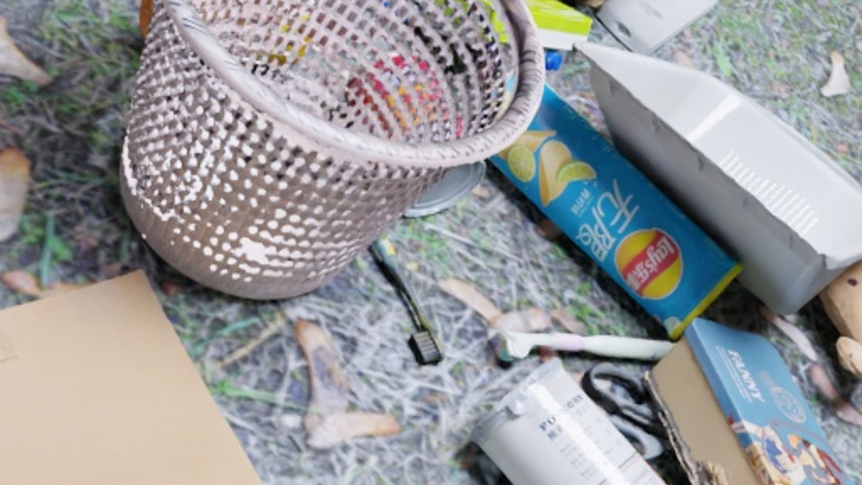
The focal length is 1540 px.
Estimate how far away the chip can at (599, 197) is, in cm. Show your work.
Edges: (521, 134), (707, 310)
True size across the line of sight ≈ 17.8 cm
Size in pixels = √((707 − 521)² + (310 − 134)²) = 256 px
Distance from the camera = focal length × true size / size in pixels = 1540 × 17.8 / 256 = 107.1 cm
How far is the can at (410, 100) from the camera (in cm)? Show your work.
Edges: (382, 58), (454, 206)
True size across the line of sight ≈ 10.9 cm
Size in pixels = √((454 − 382)² + (206 − 58)²) = 165 px
Distance from the camera = focal length × true size / size in pixels = 1540 × 10.9 / 165 = 101.7 cm
